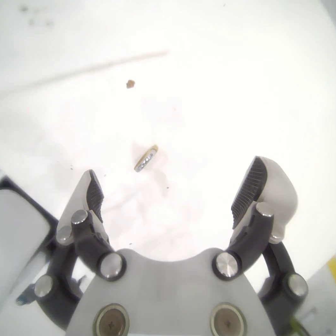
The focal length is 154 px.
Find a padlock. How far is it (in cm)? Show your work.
Pixel: (145, 158)
Edges: (136, 171), (157, 145)
Span in pixels = sqrt((157 - 136)**2 + (171 - 145)**2) = 33 px
True span ~ 5.3 cm
Depth = focal length * true span / span in pixels = 154 * 5.3 / 33 = 24.7 cm
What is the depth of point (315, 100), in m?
0.26
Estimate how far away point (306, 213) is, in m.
0.30
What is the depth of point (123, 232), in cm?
26.9
